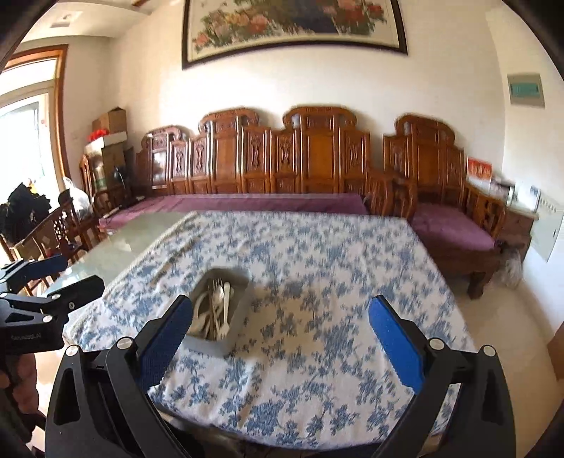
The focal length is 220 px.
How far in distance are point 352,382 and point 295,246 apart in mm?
454

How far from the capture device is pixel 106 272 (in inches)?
22.58

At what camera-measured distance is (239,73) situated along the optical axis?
129.6 centimetres

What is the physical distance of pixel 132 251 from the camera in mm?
695

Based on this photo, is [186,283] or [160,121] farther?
[160,121]

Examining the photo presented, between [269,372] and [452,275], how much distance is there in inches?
43.40

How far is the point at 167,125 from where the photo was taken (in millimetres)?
1574

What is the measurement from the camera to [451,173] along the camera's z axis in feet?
3.903

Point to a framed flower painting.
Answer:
(292, 25)

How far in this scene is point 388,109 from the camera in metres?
1.213

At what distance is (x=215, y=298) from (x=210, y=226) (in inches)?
17.93

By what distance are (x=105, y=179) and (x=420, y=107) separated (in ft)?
8.884

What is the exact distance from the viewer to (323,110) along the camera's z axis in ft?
4.253

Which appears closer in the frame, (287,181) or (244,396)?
(244,396)

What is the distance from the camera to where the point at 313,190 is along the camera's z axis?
1.479 meters

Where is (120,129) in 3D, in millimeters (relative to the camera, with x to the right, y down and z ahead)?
(-1650, -1123, 1573)

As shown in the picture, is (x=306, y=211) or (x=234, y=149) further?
(x=234, y=149)

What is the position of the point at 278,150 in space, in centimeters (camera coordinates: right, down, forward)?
(-1.7, -62.0, 145.7)
